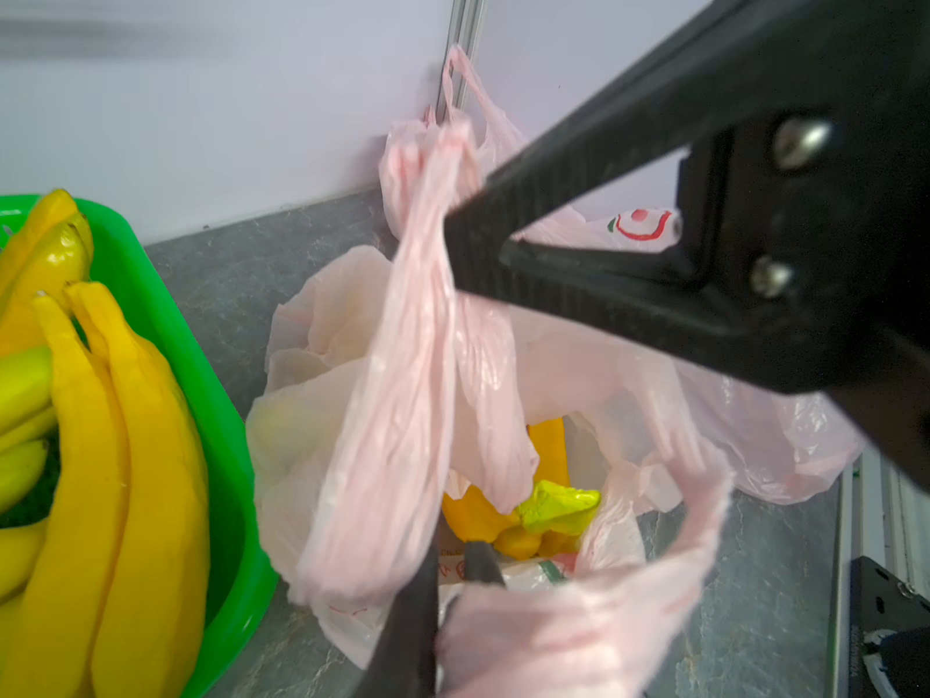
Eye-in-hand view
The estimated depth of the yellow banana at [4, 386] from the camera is 20.9 centimetres.
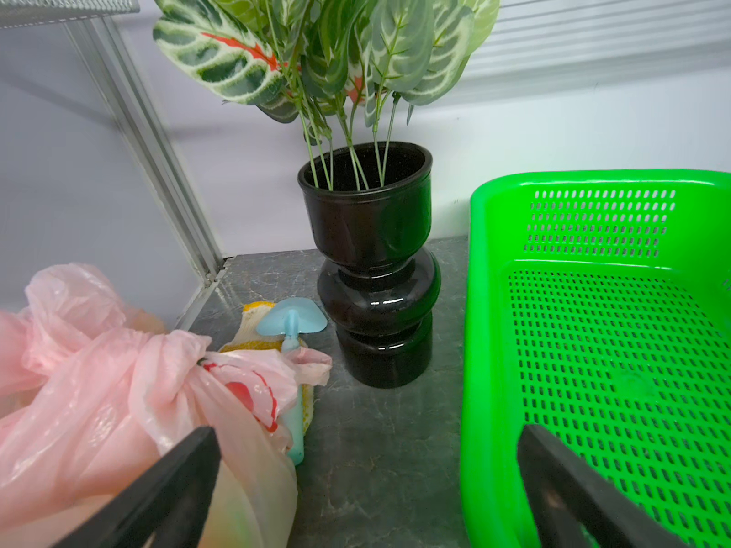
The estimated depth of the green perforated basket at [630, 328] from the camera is 28.9 centimetres.
